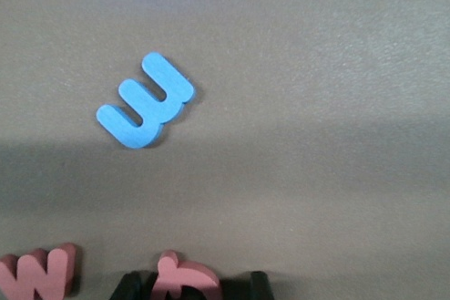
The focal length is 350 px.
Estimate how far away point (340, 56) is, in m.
0.142
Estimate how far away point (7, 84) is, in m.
0.149
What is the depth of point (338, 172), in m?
0.148
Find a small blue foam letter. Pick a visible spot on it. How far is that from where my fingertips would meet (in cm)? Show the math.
Where the fingertips would meet: at (195, 288), depth ≈ 16.4 cm
Small blue foam letter: at (155, 112), depth ≈ 14.0 cm
Forward = object depth - fingertip depth = 14.0 - 16.4 = -2.4 cm
Right of the fingertips ≈ -1.4 cm
Down from the fingertips ≈ -7.9 cm
Straight-line distance = √(forward² + right² + down²) = √((-2.4)² + (-1.4)² + (-7.9)²) = 8.4 cm
